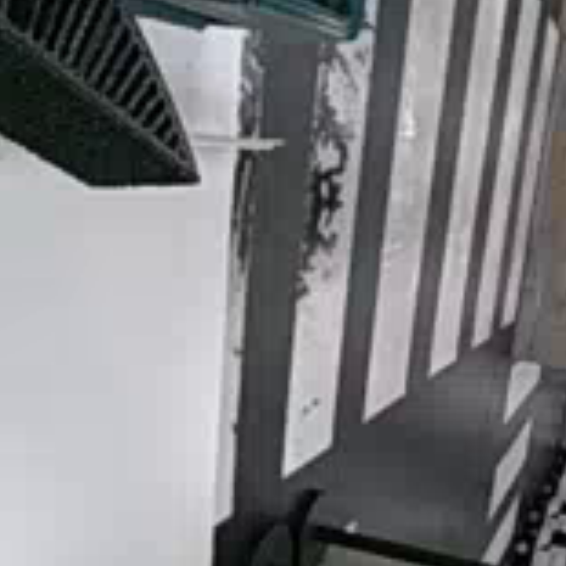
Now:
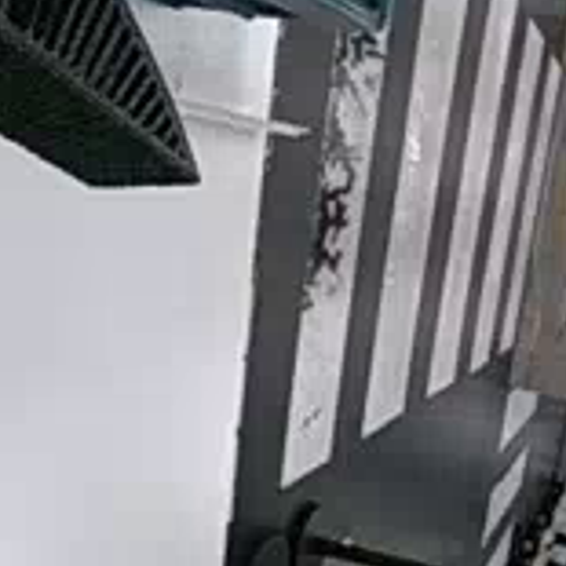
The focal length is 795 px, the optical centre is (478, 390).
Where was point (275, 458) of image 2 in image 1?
[276, 448]
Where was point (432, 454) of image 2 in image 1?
[434, 434]
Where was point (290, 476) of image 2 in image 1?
[291, 465]
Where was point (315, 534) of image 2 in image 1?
[318, 523]
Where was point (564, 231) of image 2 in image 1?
[564, 202]
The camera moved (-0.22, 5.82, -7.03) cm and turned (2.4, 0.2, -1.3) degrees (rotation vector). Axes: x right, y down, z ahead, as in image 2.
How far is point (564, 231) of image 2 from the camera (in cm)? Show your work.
Same point in image 1: (564, 202)
Lens distortion: small
With the camera's turn undone = (564, 202) rotated by (-2.4, -0.2, 1.3) degrees = (564, 239)
Disparity in y = 239 - 231 = 8 px, too small to triangulate
Depth by eye ~ 730.2 cm
